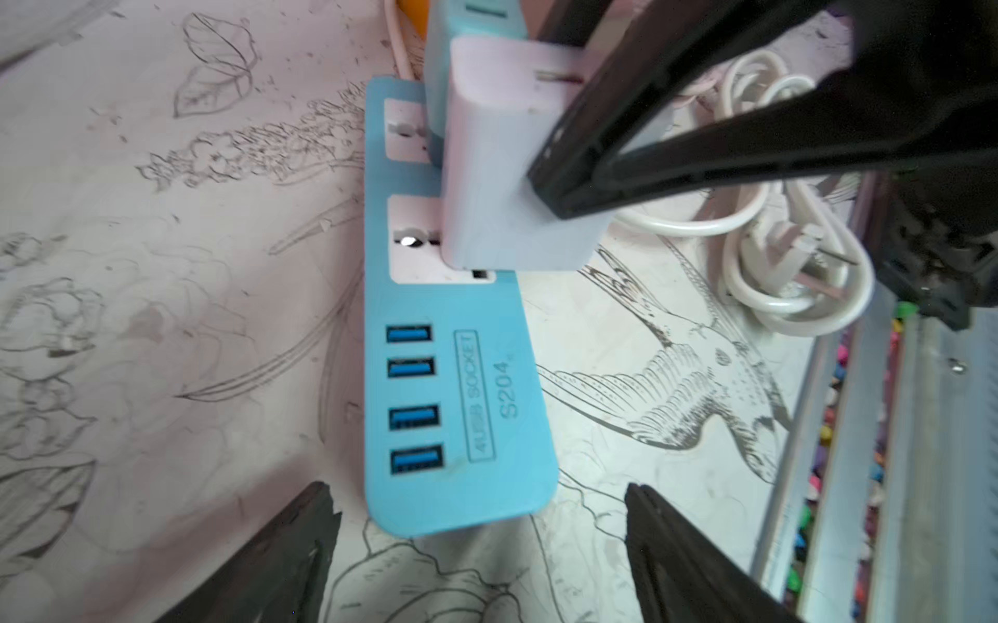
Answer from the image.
What left/right and up/down correction puts the blue power strip near (459, 448) dead ahead of the jaws in inches?

0.3 inches left, 0.5 inches up

Tell me whether the white charger block near (517, 83) is above or below the gripper axis in the wrist view, and how far. Give it in inches.

3.7 inches up

What lateral offset do the fingertips have to make up to be aligned with the white charger block near (517, 83) in inches?

0.3 inches right

Find the depth of the blue power strip near (459, 448). Give it in inches.

3.7 inches

